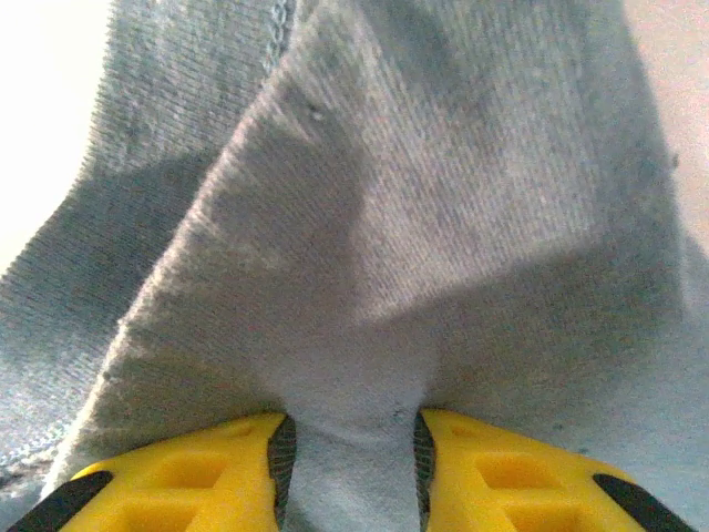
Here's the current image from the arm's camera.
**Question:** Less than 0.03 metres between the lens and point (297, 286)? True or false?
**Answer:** False.

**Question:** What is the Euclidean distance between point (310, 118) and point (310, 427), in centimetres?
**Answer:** 6 centimetres.

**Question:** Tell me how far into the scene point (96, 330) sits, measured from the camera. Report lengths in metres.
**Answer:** 0.08 metres.

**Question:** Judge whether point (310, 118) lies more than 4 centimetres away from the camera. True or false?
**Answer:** True.

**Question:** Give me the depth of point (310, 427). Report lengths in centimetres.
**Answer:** 9 centimetres.

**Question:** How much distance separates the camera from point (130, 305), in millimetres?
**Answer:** 77 millimetres.

